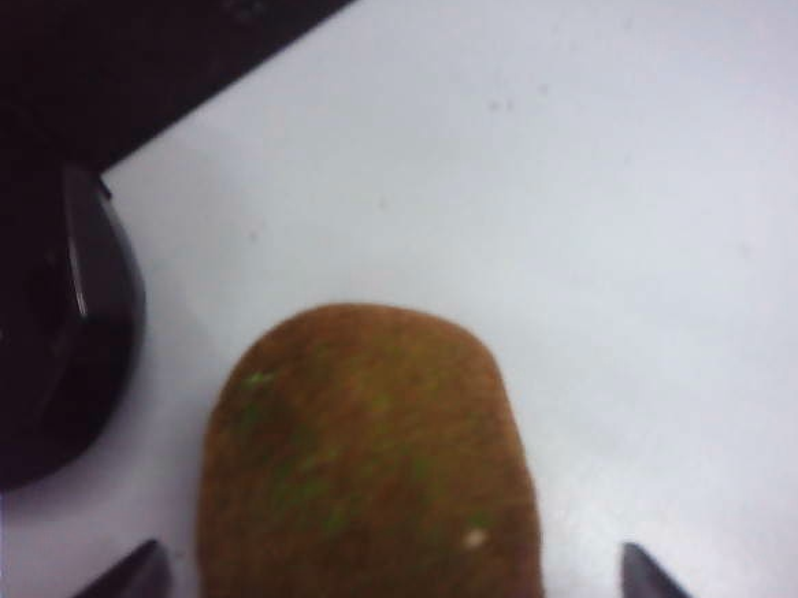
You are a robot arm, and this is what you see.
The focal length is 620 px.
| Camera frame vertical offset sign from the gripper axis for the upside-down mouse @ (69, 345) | up |
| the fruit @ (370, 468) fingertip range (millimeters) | 16 |
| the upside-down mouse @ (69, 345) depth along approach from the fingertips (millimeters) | 24 |
